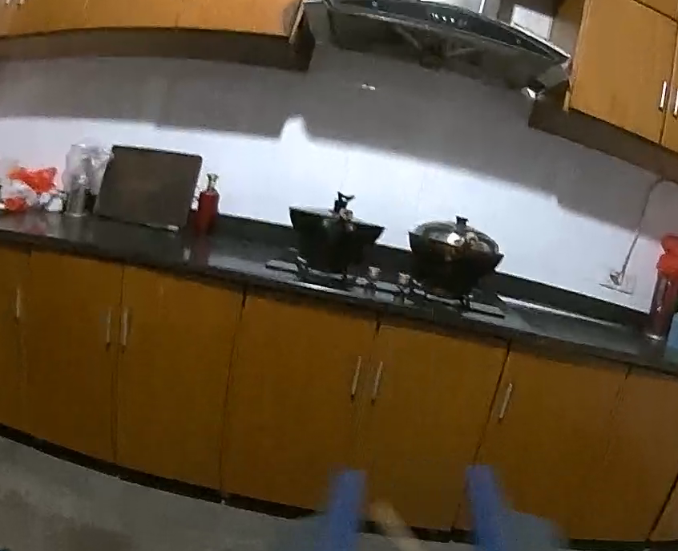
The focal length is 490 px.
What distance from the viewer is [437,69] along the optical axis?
176.7 cm

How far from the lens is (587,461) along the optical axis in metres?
1.343

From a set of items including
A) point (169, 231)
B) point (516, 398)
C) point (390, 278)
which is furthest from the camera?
point (169, 231)

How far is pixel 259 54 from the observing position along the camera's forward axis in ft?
5.417

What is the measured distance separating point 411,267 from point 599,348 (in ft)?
2.312

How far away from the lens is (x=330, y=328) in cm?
132.5

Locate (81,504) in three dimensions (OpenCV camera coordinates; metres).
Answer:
(-0.827, 0.653, 1.262)

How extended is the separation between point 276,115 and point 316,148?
0.206 metres

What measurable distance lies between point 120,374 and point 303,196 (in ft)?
2.983

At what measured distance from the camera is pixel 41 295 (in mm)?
1355

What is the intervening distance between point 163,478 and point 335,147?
1.303 metres

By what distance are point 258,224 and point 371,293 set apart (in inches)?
26.40

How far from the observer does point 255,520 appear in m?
1.391

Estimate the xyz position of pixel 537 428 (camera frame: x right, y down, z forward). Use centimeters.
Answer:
(58.7, 44.8, 133.6)

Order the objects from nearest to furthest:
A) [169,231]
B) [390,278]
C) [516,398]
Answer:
1. [516,398]
2. [390,278]
3. [169,231]

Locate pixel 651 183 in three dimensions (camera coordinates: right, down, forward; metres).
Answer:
(1.279, -0.438, 1.760)

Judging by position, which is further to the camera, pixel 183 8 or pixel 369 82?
pixel 369 82

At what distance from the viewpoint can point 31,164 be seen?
187.6 cm

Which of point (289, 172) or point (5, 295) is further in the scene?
point (289, 172)

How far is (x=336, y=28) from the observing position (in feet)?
5.145

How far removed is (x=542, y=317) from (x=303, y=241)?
0.821 meters

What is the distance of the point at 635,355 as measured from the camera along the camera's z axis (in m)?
1.296

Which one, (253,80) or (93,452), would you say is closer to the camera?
(93,452)
